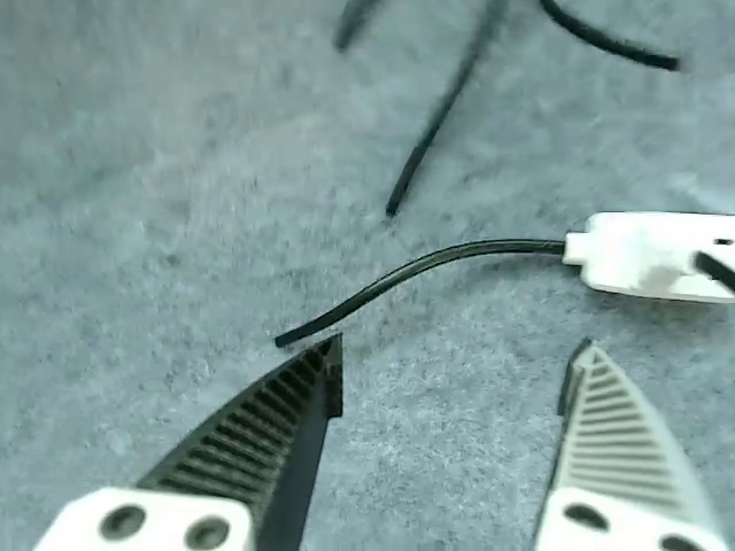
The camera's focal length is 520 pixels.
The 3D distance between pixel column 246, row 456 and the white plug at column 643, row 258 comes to 14.4 cm.
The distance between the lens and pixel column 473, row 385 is 21.2 cm.
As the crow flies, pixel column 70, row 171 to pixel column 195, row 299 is 8.3 cm.
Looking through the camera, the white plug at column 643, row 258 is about 17.2 cm away.
